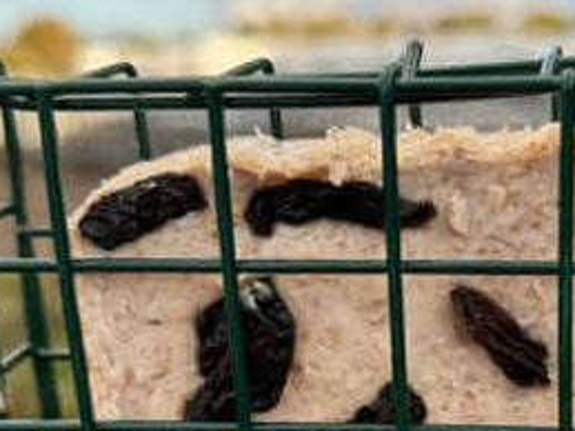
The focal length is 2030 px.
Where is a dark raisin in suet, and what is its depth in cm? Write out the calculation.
Pixel: (327, 205)
Edges: (249, 205), (436, 209)
Size in pixels = √((436 − 249)² + (209 − 205)²) = 187 px
Physical size ≈ 2.5 cm
Distance = focal length × physical size ÷ size in pixels = 2030 × 2.5 ÷ 187 = 27.1 cm
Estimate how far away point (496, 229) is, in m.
0.270
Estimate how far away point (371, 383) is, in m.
0.277
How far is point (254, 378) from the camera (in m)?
0.276
